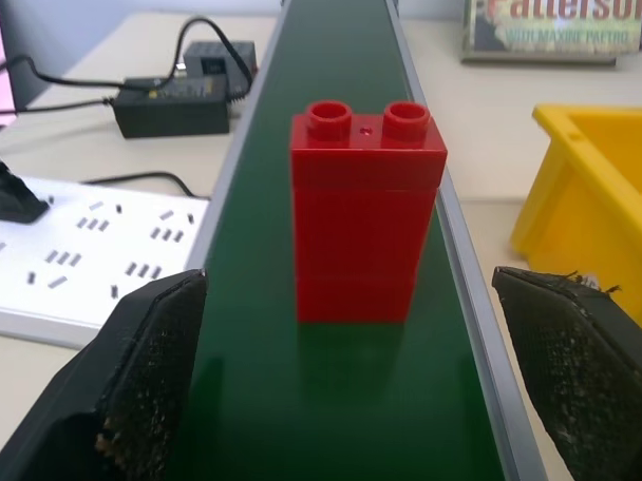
Question: So how far is the block at (365, 211) from the spot at (416, 300)? Reply in plain English.
Answer: The real-world distance between the block at (365, 211) and the spot at (416, 300) is approximately 45 millimetres.

Question: How far off is the spot at (53, 359) from the spot at (539, 13)? Reply in plain English.
Answer: The actual distance between the spot at (539, 13) and the spot at (53, 359) is close to 511 millimetres.

Question: How far are the spot at (252, 97) and the spot at (279, 338) from each other? Reply in plain English.
Answer: Measured point to point, the spot at (252, 97) and the spot at (279, 338) are 161 millimetres apart.

Question: What distance separates the block at (365, 211) from the camera? Reply in plain English.
Answer: The distance between the lens and the block at (365, 211) is 96 millimetres.

Question: Length of the straight line joining the spot at (211, 353) and the spot at (580, 460)? Reply in plain English.
Answer: In the real scene, the spot at (211, 353) and the spot at (580, 460) are separated by 86 millimetres, point to point.

Question: please estimate depth for the spot at (211, 353)
Reply in plain English.
Answer: The spot at (211, 353) lies at roughly 113 millimetres from the camera.

Question: What's the distance to the spot at (416, 300) from the camera position? Reply in plain English.
Answer: Along the camera's viewing axis, the spot at (416, 300) is 128 millimetres out.

